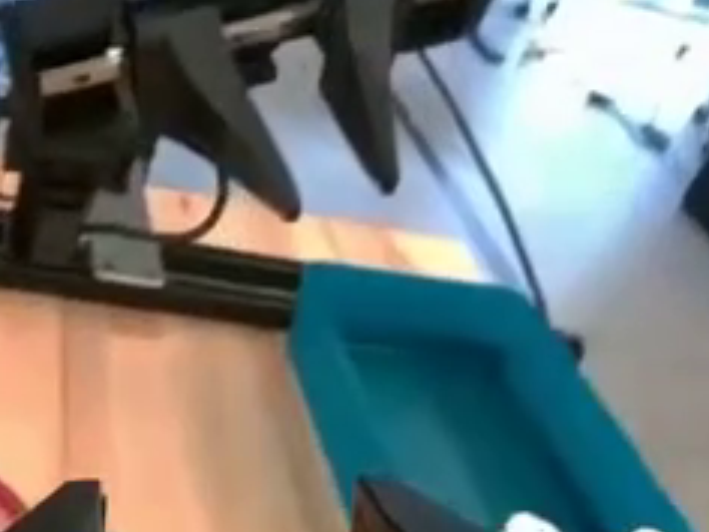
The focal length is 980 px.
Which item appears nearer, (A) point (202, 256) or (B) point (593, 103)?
(A) point (202, 256)

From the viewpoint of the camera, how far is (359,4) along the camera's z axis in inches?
14.15

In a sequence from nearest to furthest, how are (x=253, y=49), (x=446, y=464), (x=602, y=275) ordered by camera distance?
(x=253, y=49) → (x=446, y=464) → (x=602, y=275)

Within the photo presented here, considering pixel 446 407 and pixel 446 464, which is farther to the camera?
pixel 446 407

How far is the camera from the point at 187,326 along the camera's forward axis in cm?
70.6

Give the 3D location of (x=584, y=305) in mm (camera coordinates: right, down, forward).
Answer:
(658, 125, 3084)

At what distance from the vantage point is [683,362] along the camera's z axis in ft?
9.869

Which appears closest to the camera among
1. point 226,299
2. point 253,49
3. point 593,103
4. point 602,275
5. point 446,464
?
point 253,49

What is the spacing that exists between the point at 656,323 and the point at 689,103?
75.14 inches

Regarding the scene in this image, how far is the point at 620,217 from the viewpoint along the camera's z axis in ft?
12.418

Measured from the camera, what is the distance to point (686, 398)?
9.264 ft

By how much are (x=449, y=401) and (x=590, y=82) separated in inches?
170.92

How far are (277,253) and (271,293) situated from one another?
7.4 cm

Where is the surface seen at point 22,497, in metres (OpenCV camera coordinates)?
(-0.182, 0.127, 0.510)

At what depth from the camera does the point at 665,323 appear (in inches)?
125.27

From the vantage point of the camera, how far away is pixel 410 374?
2.458 feet

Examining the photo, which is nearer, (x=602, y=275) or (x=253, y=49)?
(x=253, y=49)

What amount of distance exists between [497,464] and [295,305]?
0.584 feet

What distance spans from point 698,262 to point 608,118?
1251 mm

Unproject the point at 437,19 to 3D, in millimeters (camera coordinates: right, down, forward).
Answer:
(29, -94, 406)

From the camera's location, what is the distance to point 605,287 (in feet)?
10.682

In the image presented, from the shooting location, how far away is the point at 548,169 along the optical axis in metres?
3.956

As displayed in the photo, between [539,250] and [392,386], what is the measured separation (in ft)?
8.649
